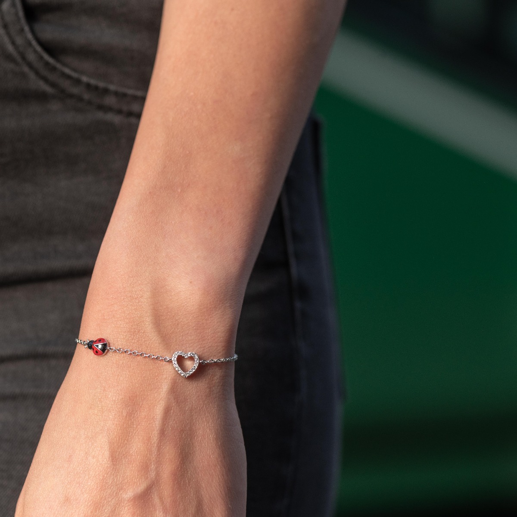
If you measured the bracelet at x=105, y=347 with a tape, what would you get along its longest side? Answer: ~5.5 cm
